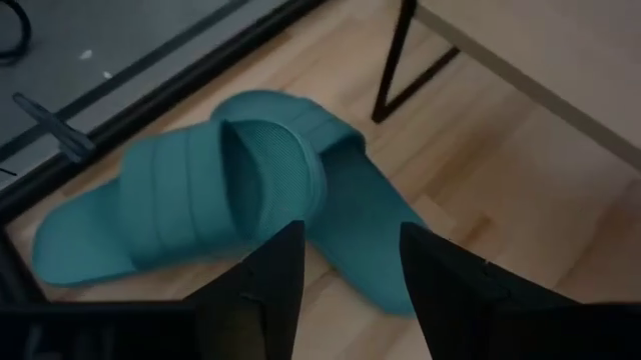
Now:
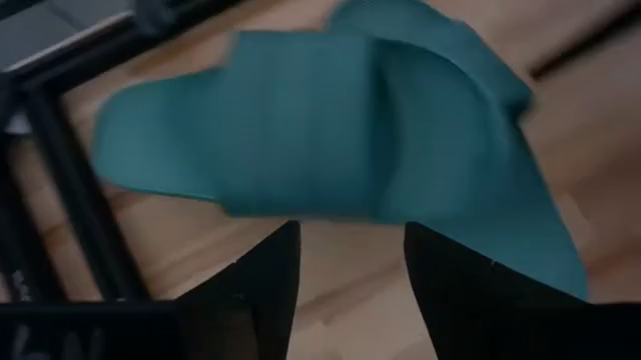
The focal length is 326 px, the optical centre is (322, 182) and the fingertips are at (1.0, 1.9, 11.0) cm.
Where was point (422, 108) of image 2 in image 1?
[269, 158]
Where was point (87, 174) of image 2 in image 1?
[32, 287]
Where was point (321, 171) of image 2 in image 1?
[197, 217]
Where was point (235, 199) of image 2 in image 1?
[141, 255]
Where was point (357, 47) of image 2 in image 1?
[211, 131]
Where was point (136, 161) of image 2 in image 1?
[74, 259]
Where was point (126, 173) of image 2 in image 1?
[65, 270]
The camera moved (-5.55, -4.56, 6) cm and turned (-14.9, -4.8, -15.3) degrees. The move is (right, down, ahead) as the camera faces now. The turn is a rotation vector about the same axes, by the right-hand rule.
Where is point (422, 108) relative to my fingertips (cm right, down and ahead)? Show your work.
In image 1: (269, 158)
Lens distortion: small
Without the rotation = (269, 158) rotated by (14.9, 4.8, 15.3) degrees = (315, 60)
Parallax in x = 315 - 422 = -107 px
Pixels from centre = 315 - 322 = -7 px
Depth = (focal length · move right - pixels from centre · move ahead) / parallax = (326 · (-5.55) - (-7) · 6) / (-107) = (-1809.3 - (-42)) / (-107) = -1767.3 / (-107) = 16.5 cm
Right of the camera = (x - centre x) · depth / focal length = (422 - 322) · 16.5 / 326 = 5.1 cm
Down from the camera = (y - centre y) · depth / focal length = (108 - 182) · 16.5 / 326 = -3.7 cm
From the fingertips = (right, down, depth) - fingertips = (5.1, -3.7, 16.5) - (1.0, 1.9, 11.0) = (4.1, -5.6, 5.5) cm
Would closing now pinch that exact spot? no
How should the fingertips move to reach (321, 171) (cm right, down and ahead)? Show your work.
In image 1: (197, 217)
Lens distortion: small
Without the rotation = (197, 217) rotated by (14.9, 4.8, 15.3) degrees = (232, 102)
Parallax in x = 232 - 321 = -89 px
Pixels from centre = 232 - 322 = -90 px
Depth = (focal length · move right - pixels from centre · move ahead) / parallax = (326 · (-5.55) - (-90) · 6) / (-89) = (-1809.3 - (-540)) / (-89) = -1269.3 / (-89) = 14.3 cm
Right of the camera = (x - centre x) · depth / focal length = (321 - 322) · 14.3 / 326 = 0.0 cm
Down from the camera = (y - centre y) · depth / focal length = (171 - 182) · 14.3 / 326 = -0.5 cm
From the fingertips = (right, down, depth) - fingertips = (0.0, -0.5, 14.3) - (1.0, 1.9, 11.0) = (-1.0, -2.4, 3.3) cm
Would closing now pinch that exact spot? no
